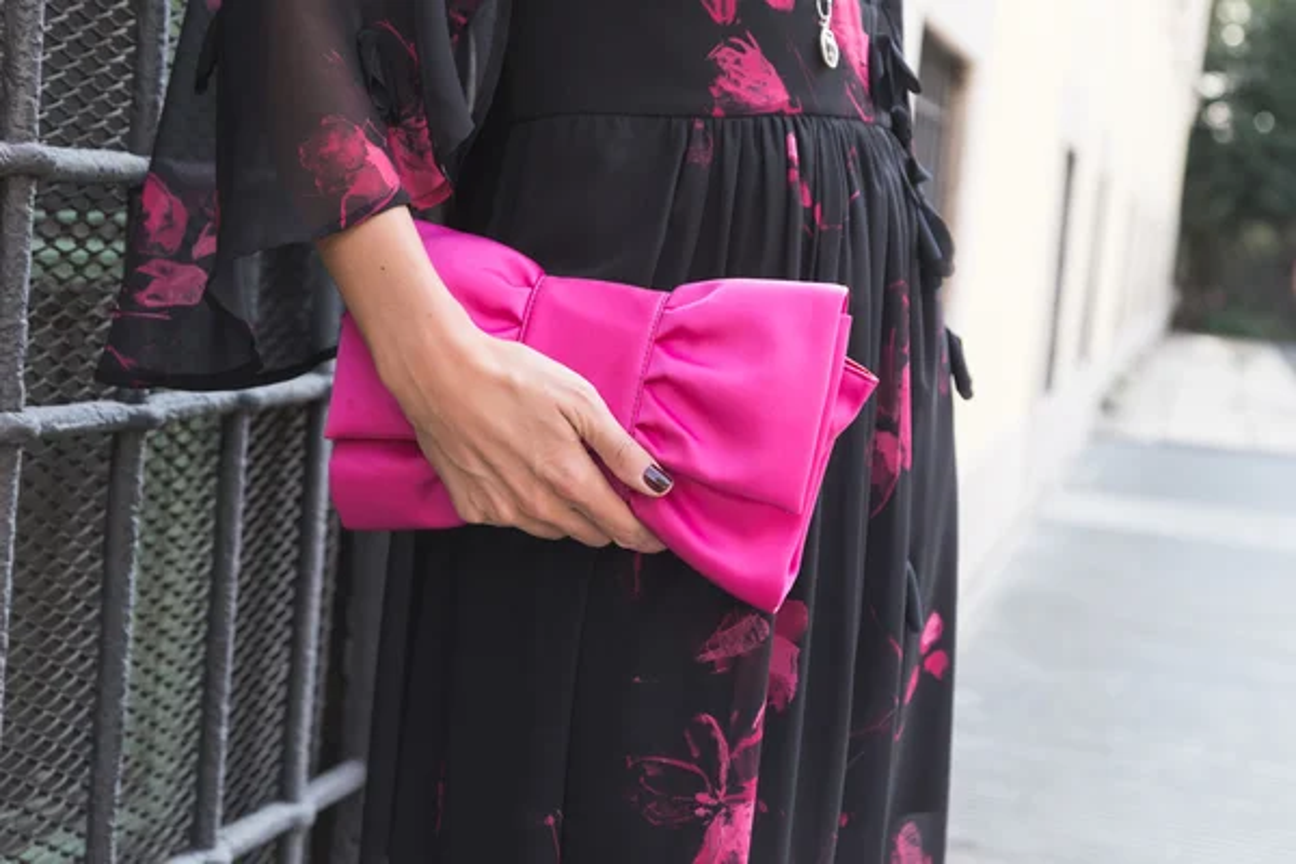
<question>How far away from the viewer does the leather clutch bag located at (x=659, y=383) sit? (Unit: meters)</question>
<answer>It's 1.105m away.</answer>
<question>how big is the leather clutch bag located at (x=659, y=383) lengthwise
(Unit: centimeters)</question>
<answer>About 26.0cm.</answer>
